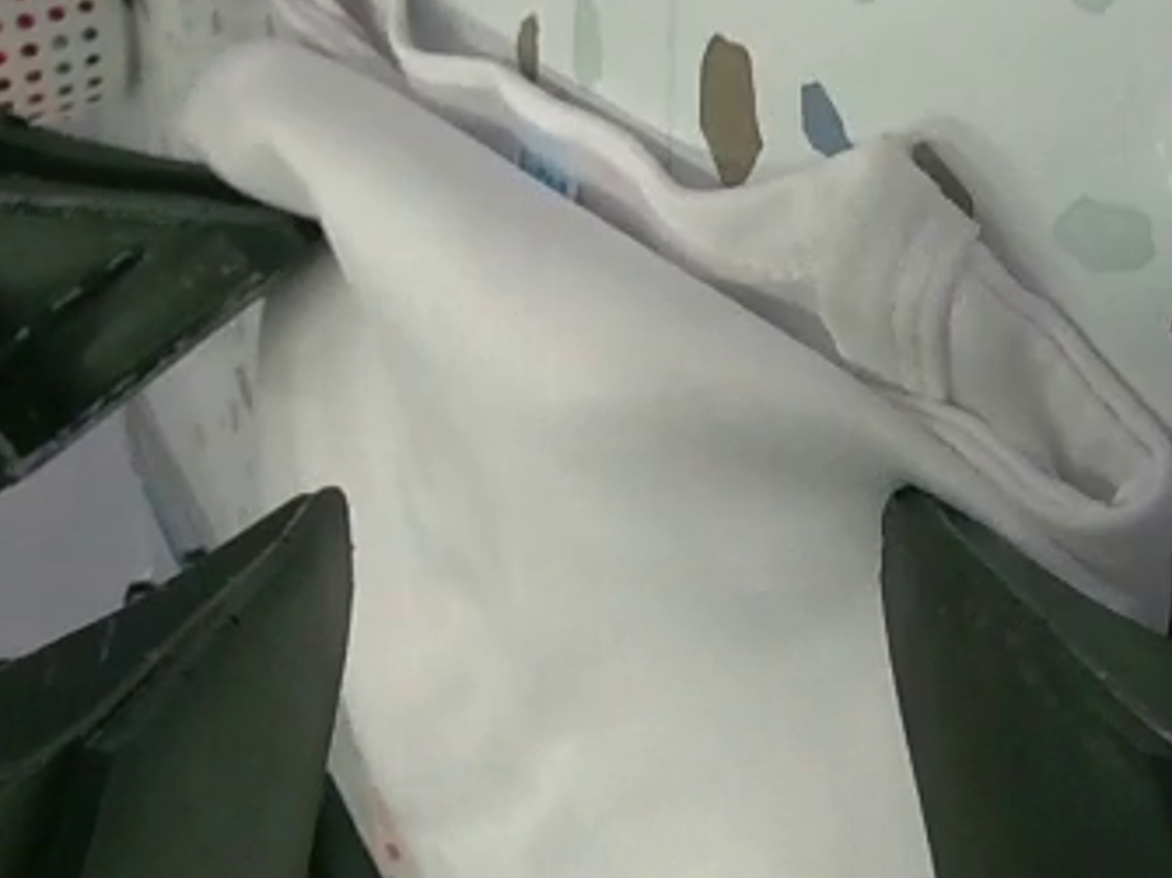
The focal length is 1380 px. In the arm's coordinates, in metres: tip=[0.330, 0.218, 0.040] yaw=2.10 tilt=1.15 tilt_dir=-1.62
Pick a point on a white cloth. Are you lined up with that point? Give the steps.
White cloth: at (620, 407)
Where the gripper would land if lowered vertically: (798, 482)
Error right in the picture ≈ -0.027 m
Error up in the picture ≈ 0.001 m
Picture right, in the arm's axes = (cos(yaw), sin(yaw)) = (cos(2.10), sin(2.10)) = (-0.505, 0.863)
Picture up, in the arm's axes = (-sin(yaw), cos(yaw)) = (-0.863, -0.505)
Move = error right × picture right + error up × picture up = -0.027 × (-0.505, 0.863) + 0.001 × (-0.863, -0.505) = (0.013, -0.024) m
New position = tip + move = (0.330, 0.218) + (0.013, -0.024) = (0.343, 0.194) m
Distance to move = √(0.013² + (-0.024)²) = 0.027 m
Lined up (within 0.02 m)? 0.027 ≥ 0.02, so no
